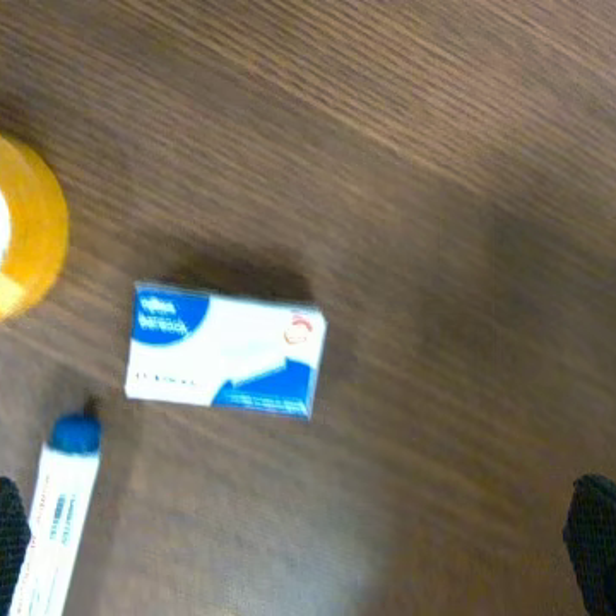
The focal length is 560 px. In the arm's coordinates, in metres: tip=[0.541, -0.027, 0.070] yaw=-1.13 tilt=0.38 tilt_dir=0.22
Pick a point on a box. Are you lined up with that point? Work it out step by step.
Box: at (225, 351)
Spot straight below the gripper: (281, 412)
Gap right in the image ~ -0.016 m
Gap up in the image ~ 0.018 m
Image right, in the arm's axes = (cos(yaw), sin(yaw)) = (cos(-1.13), sin(-1.13)) = (0.427, -0.904)
Image up, in the arm's axes = (-sin(yaw), cos(yaw)) = (0.904, 0.427)
Move = gap right * image right + gap up * image up = -0.016 * (0.427, -0.904) + 0.018 * (0.904, 0.427) = (0.009, 0.022) m
Goal = tip + move = (0.541, -0.027) + (0.009, 0.022) = (0.550, -0.005) m
Distance to move = sqrt(0.009**2 + 0.022**2) = 0.024 m
Lined up (within 0.02 m)? 0.024 >= 0.02, so no
